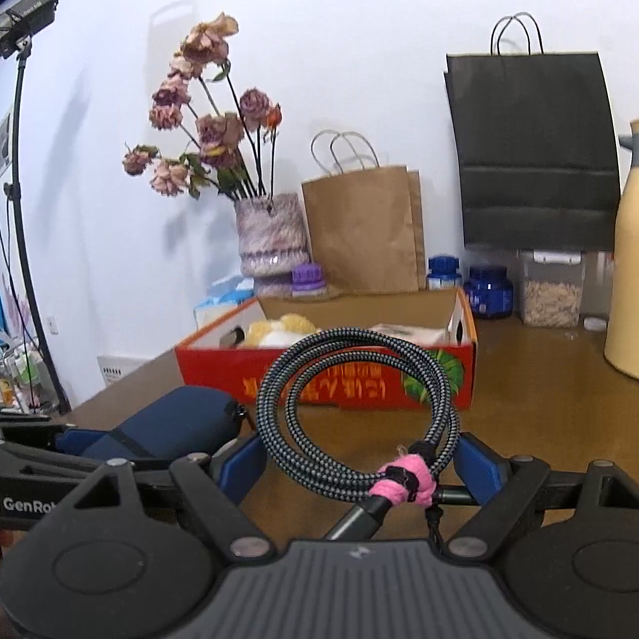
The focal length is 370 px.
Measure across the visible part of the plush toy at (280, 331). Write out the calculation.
Real span ≈ 10.0 cm
Edge pixels: (243, 341), (313, 324)
Span in the image = √((313 - 243)² + (341 - 324)²) = 72 px
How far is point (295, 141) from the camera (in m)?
0.649
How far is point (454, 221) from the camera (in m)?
0.626
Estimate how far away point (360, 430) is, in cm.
33.4
